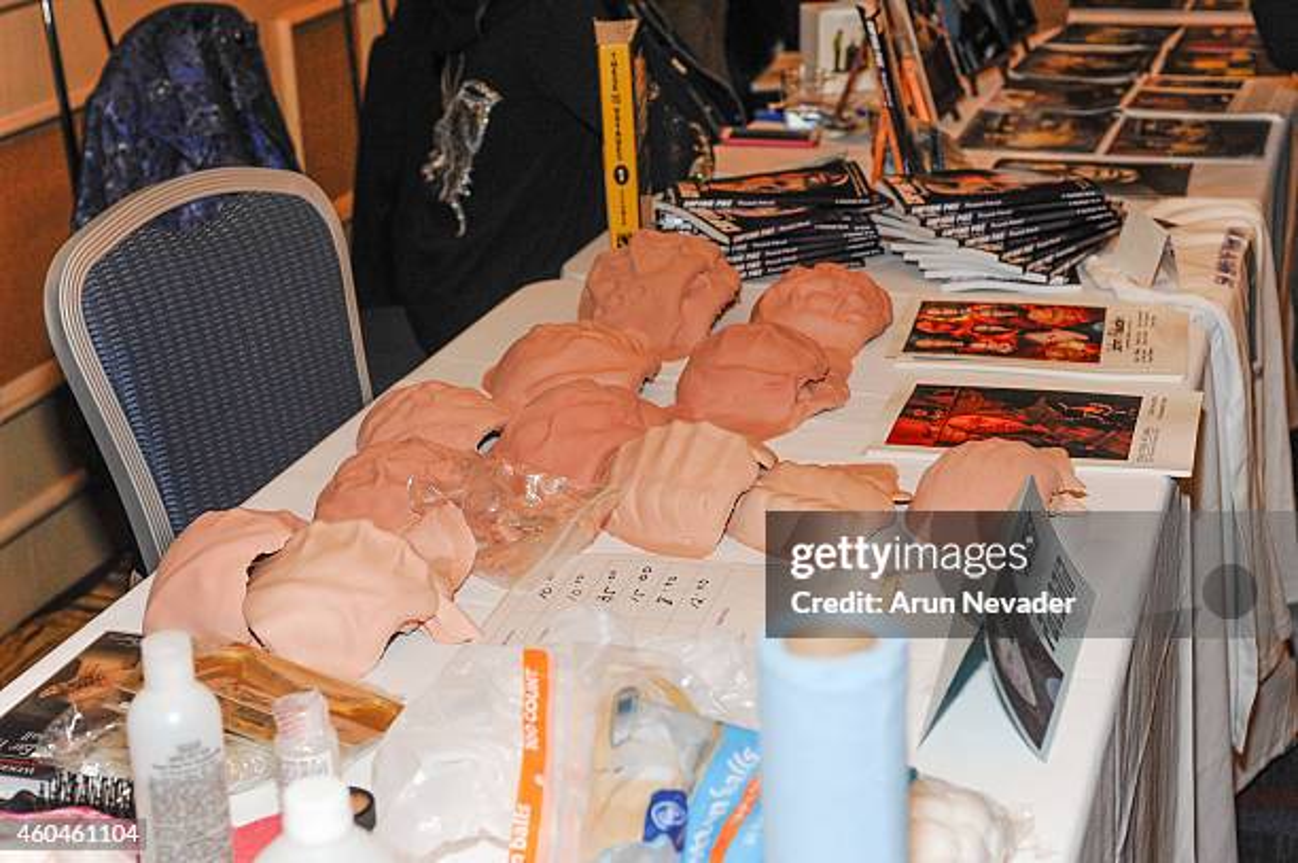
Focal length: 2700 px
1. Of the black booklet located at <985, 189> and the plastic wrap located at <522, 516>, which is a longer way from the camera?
The black booklet.
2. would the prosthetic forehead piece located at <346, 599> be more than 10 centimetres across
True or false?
True.
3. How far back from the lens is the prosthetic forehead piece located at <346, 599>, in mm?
2072 millimetres.
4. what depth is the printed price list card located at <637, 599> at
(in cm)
219.7 centimetres.
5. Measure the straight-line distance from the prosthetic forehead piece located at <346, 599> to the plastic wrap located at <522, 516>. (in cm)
26.6 centimetres.
